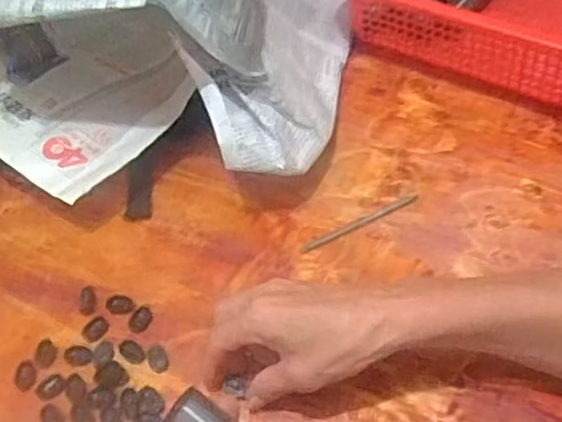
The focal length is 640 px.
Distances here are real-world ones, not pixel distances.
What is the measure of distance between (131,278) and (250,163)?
14.0 cm

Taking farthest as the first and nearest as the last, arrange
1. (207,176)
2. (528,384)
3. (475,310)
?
(207,176)
(528,384)
(475,310)

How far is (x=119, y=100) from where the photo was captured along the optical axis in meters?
0.620

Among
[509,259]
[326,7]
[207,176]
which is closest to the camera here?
[509,259]

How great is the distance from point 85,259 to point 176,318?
0.107 meters

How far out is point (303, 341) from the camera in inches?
16.09

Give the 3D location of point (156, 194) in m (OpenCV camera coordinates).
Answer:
(-0.117, -0.015, 0.596)

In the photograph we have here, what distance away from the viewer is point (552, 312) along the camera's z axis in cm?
39.7

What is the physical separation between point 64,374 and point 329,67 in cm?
39.4

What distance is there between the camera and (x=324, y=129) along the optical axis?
0.585 metres

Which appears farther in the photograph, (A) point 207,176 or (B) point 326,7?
(B) point 326,7

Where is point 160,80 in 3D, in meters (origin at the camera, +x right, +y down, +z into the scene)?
(-0.118, -0.128, 0.627)

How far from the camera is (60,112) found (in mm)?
603

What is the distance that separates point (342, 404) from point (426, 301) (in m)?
0.105

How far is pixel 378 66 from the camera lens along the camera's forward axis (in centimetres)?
67.7

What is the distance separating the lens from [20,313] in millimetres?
518

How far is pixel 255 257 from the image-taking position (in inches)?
21.31

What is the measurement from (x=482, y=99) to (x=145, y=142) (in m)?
0.332

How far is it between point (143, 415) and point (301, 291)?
0.147 metres

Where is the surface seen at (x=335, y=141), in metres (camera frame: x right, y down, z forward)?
(0.052, -0.067, 0.617)

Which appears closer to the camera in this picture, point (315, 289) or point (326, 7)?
point (315, 289)

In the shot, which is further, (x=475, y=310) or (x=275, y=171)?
(x=275, y=171)

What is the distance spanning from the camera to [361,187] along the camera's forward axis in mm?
581
